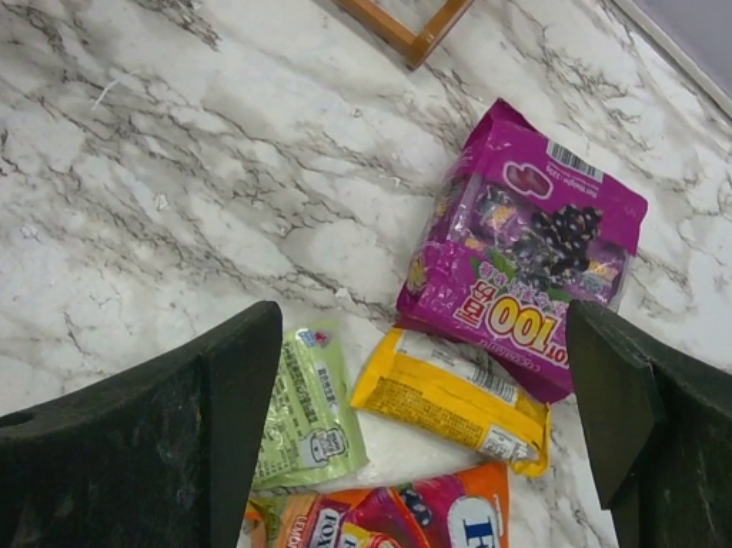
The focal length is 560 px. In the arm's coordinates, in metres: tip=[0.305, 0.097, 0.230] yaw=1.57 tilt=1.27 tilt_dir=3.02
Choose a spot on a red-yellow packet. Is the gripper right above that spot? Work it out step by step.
Red-yellow packet: at (441, 387)
Where the gripper would land: (308, 390)
Gap right in the picture ≈ 0.077 m
Gap up in the picture ≈ 0.003 m
Picture right, in the arm's axes = (cos(yaw), sin(yaw)) = (cos(1.57), sin(1.57)) = (0.001, 1.000)
Picture up, in the arm's axes = (-sin(yaw), cos(yaw)) = (-1.000, 0.001)
Move = gap right × picture right + gap up × picture up = 0.077 × (0.001, 1.000) + 0.003 × (-1.000, 0.001) = (-0.003, 0.077) m
Goal = tip + move = (0.305, 0.097) + (-0.003, 0.077) = (0.302, 0.174) m
Length of the move = √((-0.003)² + 0.077²) = 0.077 m
Lined up (within 0.02 m)? 0.077 ≥ 0.02, so no
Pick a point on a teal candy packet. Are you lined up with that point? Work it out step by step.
Teal candy packet: at (311, 444)
Where the gripper would land: (308, 390)
Gap right in the picture ≈ 0.004 m
Gap up in the picture ≈ -0.029 m
Picture right, in the arm's axes = (cos(yaw), sin(yaw)) = (cos(1.57), sin(1.57)) = (0.001, 1.000)
Picture up, in the arm's axes = (-sin(yaw), cos(yaw)) = (-1.000, 0.001)
Move = gap right × picture right + gap up × picture up = 0.004 × (0.001, 1.000) + (-0.029) × (-1.000, 0.001) = (0.029, 0.004) m
Goal = tip + move = (0.305, 0.097) + (0.029, 0.004) = (0.334, 0.101) m
Length of the move = √(0.029² + 0.004²) = 0.029 m
Lined up (within 0.02 m)? 0.029 ≥ 0.02, so no
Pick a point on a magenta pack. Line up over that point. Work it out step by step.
Magenta pack: at (534, 231)
Where the gripper would land: (308, 390)
Gap right in the picture ≈ 0.125 m
Gap up in the picture ≈ 0.097 m
Picture right, in the arm's axes = (cos(yaw), sin(yaw)) = (cos(1.57), sin(1.57)) = (0.001, 1.000)
Picture up, in the arm's axes = (-sin(yaw), cos(yaw)) = (-1.000, 0.001)
Move = gap right × picture right + gap up × picture up = 0.125 × (0.001, 1.000) + 0.097 × (-1.000, 0.001) = (-0.097, 0.125) m
Goal = tip + move = (0.305, 0.097) + (-0.097, 0.125) = (0.208, 0.222) m
Length of the move = √((-0.097)² + 0.125²) = 0.158 m
Already lined up (within 0.02 m)? 0.158 ≥ 0.02, so no
